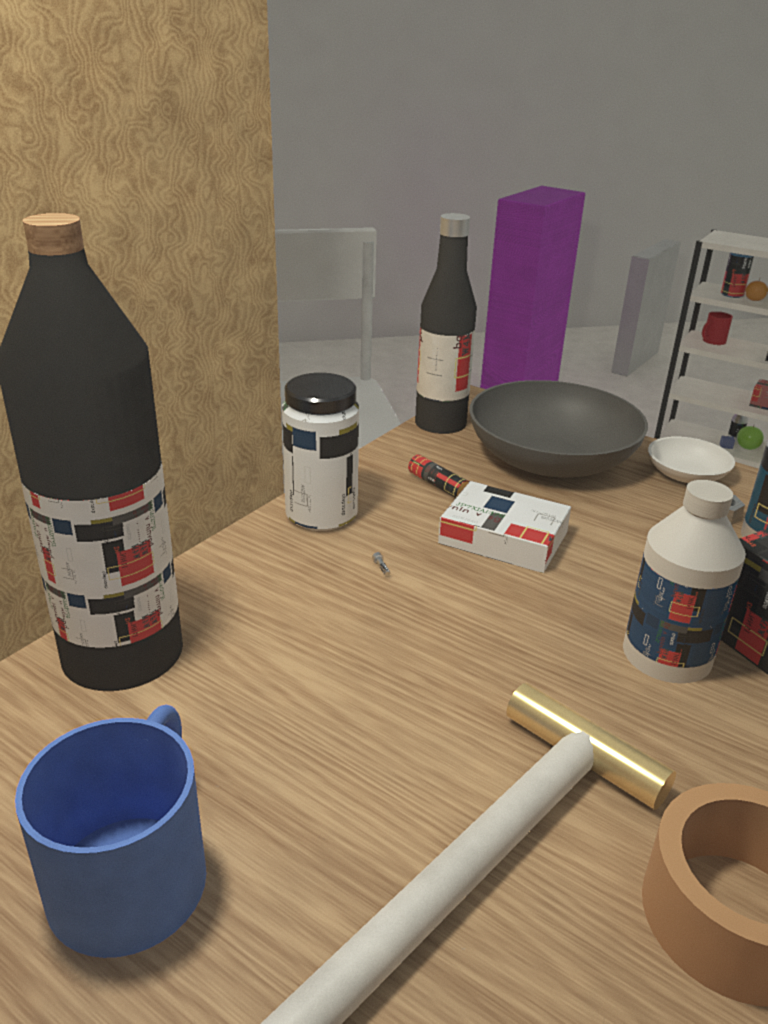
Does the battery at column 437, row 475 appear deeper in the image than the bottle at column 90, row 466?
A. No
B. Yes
B
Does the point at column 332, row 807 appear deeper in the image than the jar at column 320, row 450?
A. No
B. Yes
A
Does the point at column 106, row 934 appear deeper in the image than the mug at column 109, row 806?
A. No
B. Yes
A
